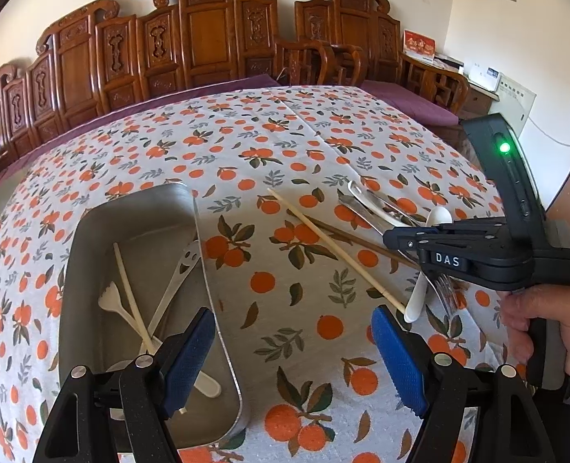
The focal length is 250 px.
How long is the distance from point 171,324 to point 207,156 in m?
0.25

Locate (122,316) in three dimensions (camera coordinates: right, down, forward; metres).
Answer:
(-0.130, 0.066, 0.161)

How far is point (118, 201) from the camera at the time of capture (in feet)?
0.66

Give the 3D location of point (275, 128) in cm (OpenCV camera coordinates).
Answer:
(-1.7, -18.1, 41.4)

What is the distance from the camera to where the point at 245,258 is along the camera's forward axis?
226mm

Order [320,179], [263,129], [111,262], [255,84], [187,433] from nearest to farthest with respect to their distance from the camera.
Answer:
1. [187,433]
2. [111,262]
3. [320,179]
4. [263,129]
5. [255,84]

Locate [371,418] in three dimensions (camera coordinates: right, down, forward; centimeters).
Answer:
(6.0, 13.1, 13.2)

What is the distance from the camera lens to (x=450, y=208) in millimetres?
291

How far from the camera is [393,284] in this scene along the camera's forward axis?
0.691 ft

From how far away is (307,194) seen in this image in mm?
290

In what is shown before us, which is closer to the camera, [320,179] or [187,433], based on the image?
[187,433]

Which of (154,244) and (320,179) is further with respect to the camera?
(320,179)

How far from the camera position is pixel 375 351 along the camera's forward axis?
6.62 inches

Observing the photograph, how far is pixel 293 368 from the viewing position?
0.526 feet

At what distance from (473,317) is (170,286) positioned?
0.921ft

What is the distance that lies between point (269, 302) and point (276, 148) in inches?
9.65

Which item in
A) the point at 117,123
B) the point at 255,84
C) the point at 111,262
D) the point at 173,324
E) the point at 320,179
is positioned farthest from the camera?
the point at 255,84

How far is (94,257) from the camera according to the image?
7.59 inches

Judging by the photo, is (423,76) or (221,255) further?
(423,76)

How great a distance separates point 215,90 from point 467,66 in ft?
5.71

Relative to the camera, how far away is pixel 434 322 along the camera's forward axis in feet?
0.60

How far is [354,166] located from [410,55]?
5.171ft

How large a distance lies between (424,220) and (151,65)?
1.29 meters
